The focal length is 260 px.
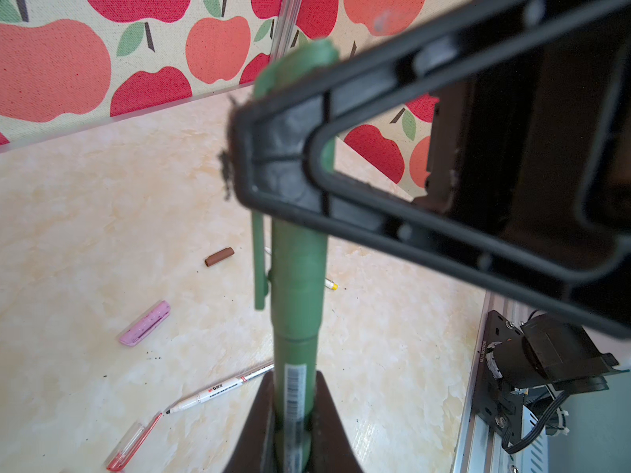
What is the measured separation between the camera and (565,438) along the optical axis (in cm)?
45.0

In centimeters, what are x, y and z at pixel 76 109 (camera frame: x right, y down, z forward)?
(-41.1, -20.3, 41.2)

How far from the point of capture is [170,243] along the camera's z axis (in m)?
0.360

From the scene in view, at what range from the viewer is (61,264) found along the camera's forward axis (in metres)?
0.292

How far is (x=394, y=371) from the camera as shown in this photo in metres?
0.395

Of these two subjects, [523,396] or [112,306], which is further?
[523,396]

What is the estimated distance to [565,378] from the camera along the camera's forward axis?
36.5 cm

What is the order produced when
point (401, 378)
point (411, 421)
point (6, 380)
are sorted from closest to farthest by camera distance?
1. point (6, 380)
2. point (411, 421)
3. point (401, 378)

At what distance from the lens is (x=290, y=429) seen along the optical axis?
0.071 meters

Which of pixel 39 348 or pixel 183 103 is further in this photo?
pixel 183 103

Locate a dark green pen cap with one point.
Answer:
(298, 278)

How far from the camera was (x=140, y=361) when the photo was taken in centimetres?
27.6

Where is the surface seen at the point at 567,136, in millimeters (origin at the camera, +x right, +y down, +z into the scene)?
(45, -17, 52)

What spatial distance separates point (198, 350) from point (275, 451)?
0.272m

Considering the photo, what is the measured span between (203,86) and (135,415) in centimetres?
61.8

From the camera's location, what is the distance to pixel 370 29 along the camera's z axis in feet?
1.984

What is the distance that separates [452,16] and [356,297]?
41.9cm

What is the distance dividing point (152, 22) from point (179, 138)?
0.187 metres
